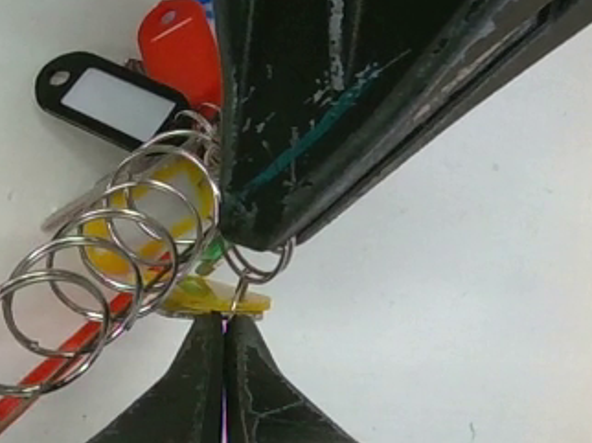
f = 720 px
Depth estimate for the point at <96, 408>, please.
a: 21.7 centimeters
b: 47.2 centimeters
a
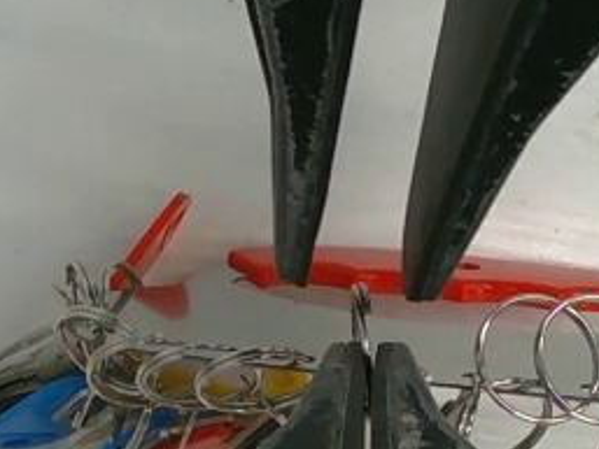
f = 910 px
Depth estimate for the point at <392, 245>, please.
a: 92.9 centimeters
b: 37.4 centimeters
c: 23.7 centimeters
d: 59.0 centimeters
c
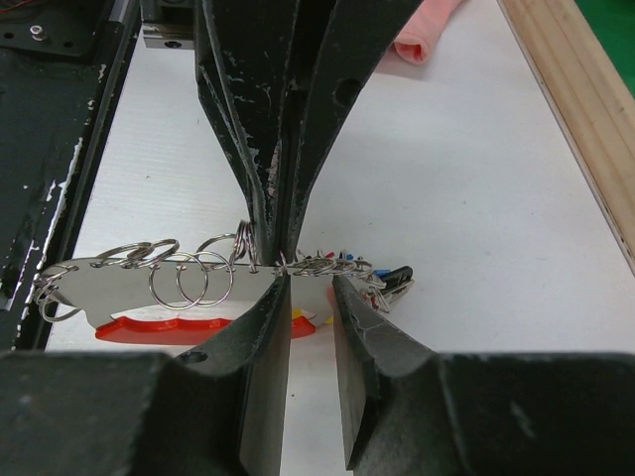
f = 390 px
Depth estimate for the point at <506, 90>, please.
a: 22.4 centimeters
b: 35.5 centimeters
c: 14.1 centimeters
b
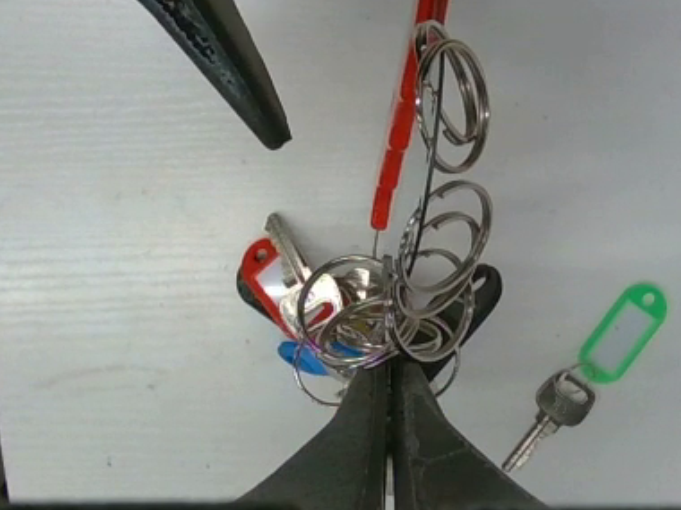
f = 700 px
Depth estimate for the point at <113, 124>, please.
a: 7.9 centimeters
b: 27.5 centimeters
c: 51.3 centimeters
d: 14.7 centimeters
b
